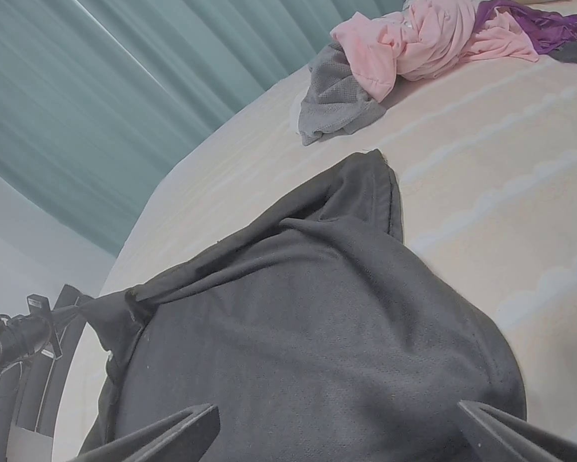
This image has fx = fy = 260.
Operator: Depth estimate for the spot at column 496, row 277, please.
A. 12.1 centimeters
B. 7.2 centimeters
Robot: A
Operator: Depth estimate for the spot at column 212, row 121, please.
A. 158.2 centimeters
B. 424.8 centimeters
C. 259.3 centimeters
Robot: A
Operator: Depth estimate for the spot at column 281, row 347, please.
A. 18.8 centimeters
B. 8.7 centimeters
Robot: A
